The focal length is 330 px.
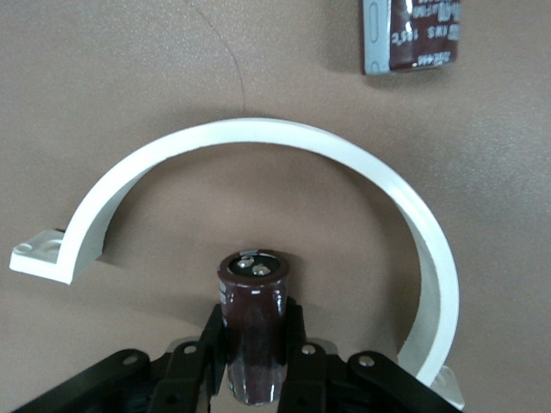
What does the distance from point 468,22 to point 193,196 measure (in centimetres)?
12.3

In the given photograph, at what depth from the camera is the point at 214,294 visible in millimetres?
159

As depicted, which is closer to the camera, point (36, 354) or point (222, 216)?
point (222, 216)

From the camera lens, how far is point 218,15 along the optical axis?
12.0cm

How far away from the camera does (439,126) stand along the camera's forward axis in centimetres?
12.9

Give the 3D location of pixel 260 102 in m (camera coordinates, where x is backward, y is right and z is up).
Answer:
(-0.129, -0.007, 0.042)

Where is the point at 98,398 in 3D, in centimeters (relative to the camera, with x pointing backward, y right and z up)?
(-9.4, -5.1, -5.4)

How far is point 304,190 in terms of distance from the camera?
140 millimetres

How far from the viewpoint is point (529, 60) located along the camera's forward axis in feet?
0.396

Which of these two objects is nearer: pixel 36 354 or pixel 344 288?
pixel 344 288

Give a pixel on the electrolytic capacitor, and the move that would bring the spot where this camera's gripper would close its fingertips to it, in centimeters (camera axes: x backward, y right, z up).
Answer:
(254, 332), offset (3.1, 0.1, 1.3)

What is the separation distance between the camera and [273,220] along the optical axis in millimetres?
145

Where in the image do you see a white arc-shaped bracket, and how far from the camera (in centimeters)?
(259,137), 11.1 centimeters

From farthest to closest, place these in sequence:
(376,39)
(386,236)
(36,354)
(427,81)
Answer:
(36,354), (386,236), (427,81), (376,39)

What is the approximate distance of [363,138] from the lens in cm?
13.2

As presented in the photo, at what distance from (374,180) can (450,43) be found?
0.046 metres

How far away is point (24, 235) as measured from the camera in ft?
0.502

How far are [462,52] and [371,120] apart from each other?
0.039m

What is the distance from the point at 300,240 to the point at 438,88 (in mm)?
81
